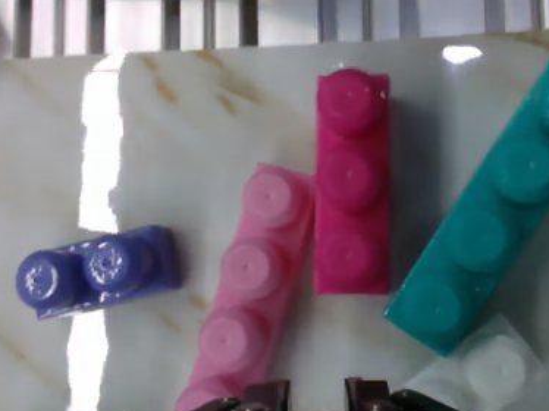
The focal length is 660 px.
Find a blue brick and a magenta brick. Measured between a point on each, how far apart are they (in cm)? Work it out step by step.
Blue brick: at (461, 266), depth: about 25.6 cm
Magenta brick: at (354, 154), depth: about 25.8 cm
Difference across the image: about 6.0 cm
Depth difference = 25.8 - 25.6 = 0.2 cm
Straight-line distance = sqrt(difference across the image^2 + depth difference^2) = sqrt(6.0^2 + 0.2^2) = 6.0 cm
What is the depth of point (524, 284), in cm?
30.0
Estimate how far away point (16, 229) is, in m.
0.336
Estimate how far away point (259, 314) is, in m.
0.290
